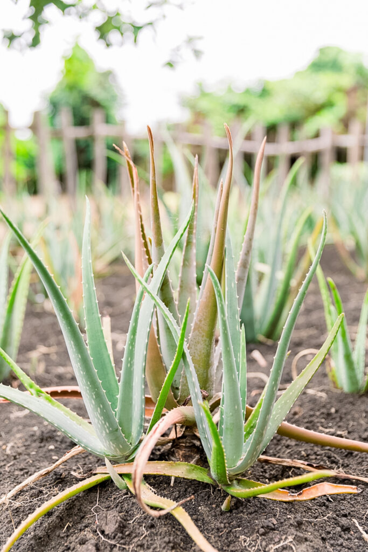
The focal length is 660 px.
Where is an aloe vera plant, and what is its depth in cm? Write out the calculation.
Pixel: (274, 269)
Edge pixels: (257, 340), (296, 161)
Apparent size = sqrt((296 - 257)^2 + (340 - 161)^2) = 183 px
True size ≈ 49.9 cm
Distance = focal length * true size / apparent size = 660 * 49.9 / 183 = 180.0 cm
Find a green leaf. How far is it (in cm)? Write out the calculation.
Pixel: (278, 365)
Edge pixels: (243, 469), (325, 213)
Apparent size = sqrt((325 - 243)^2 + (469 - 213)^2) = 269 px
True size ≈ 41.7 cm
Distance = focal length * true size / apparent size = 660 * 41.7 / 269 = 102.3 cm
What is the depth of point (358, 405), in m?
1.415
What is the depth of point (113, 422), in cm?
105.6
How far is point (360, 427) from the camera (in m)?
1.333
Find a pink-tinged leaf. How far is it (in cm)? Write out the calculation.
Pixel: (209, 297)
Edge pixels: (200, 385), (229, 129)
Apparent size = sqrt((229 - 200)^2 + (385 - 129)^2) = 258 px
True size ≈ 44.4 cm
Distance = focal length * true size / apparent size = 660 * 44.4 / 258 = 113.6 cm
